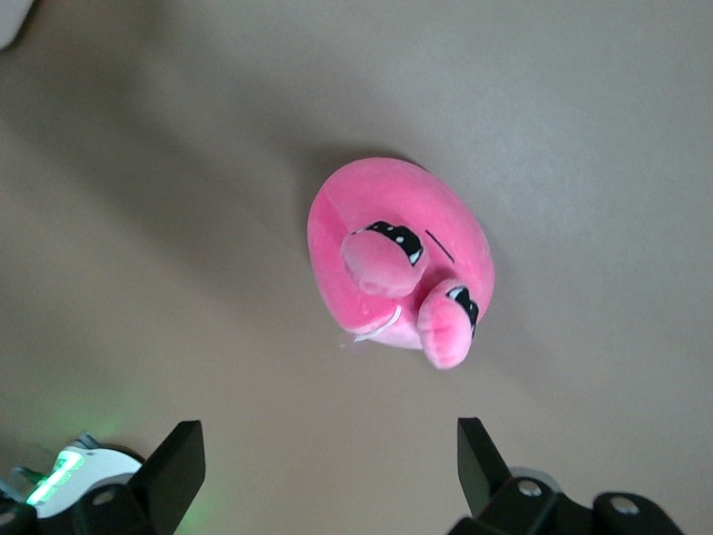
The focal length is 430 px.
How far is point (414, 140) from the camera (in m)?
0.42
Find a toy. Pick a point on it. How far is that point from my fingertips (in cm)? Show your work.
Where the fingertips would meet: at (330, 426), depth: about 16.4 cm
Toy: at (399, 251), depth: about 27.4 cm
Ahead = object depth - fingertip depth = 27.4 - 16.4 = 11.0 cm
Right of the fingertips: about 3.6 cm
Down from the fingertips: about -7.1 cm
Total distance = sqrt(ahead^2 + right^2 + down^2) = sqrt(11.0^2 + 3.6^2 + (-7.1)^2) = 13.6 cm
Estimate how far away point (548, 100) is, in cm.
39.4
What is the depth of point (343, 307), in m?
0.36
